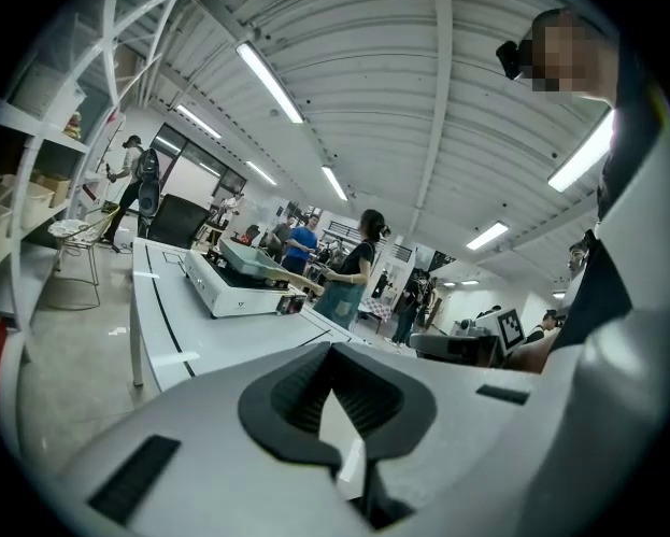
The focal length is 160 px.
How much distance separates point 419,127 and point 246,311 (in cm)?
241.0

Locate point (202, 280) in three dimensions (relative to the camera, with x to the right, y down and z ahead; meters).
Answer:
(-0.307, 0.028, 0.316)

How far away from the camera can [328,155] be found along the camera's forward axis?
9.128ft

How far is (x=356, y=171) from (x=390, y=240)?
2.003m

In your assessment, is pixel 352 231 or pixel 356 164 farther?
pixel 352 231

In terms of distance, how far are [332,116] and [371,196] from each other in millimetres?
1992

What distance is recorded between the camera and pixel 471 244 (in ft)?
8.540

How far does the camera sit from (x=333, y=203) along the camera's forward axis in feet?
14.894

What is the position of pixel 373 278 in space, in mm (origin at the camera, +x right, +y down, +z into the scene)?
(1009, 253, 4168)

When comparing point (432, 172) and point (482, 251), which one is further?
point (482, 251)

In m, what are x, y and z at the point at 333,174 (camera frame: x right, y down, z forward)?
(-0.015, -1.750, 2.782)

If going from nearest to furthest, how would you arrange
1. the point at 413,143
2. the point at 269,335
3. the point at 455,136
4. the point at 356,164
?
the point at 269,335 → the point at 455,136 → the point at 413,143 → the point at 356,164

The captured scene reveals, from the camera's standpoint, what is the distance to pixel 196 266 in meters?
0.344

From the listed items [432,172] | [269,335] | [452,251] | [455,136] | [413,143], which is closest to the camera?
[269,335]

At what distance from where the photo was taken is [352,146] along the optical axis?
90.88 inches

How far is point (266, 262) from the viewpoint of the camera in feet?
1.777

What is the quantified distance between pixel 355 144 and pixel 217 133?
310.2 cm

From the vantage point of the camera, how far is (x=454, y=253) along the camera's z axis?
3.731 meters

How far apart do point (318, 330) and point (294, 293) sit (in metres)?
0.151

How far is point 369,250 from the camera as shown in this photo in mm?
1181

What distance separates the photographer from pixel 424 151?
5.749 feet

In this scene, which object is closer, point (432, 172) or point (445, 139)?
point (445, 139)

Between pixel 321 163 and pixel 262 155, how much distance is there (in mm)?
1901
